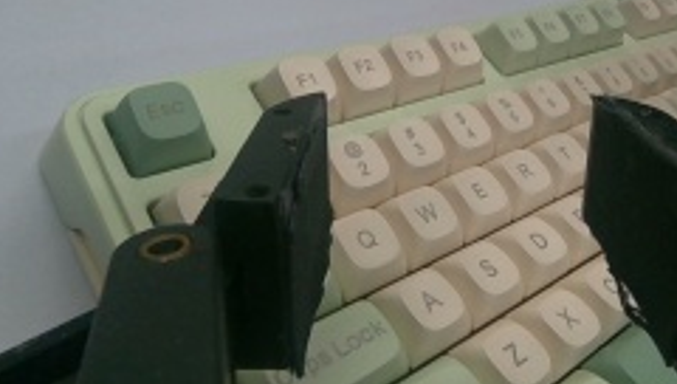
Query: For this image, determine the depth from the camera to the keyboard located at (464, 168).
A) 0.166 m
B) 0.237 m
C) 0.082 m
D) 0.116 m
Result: A) 0.166 m
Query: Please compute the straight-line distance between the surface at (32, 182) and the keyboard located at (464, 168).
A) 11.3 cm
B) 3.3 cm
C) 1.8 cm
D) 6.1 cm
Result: A) 11.3 cm
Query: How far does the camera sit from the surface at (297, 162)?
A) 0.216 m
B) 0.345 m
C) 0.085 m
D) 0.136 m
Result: C) 0.085 m
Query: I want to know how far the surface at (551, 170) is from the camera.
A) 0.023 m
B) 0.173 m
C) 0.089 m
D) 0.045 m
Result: B) 0.173 m
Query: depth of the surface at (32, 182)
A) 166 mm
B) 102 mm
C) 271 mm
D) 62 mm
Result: A) 166 mm
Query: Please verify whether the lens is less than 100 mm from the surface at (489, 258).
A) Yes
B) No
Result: B) No
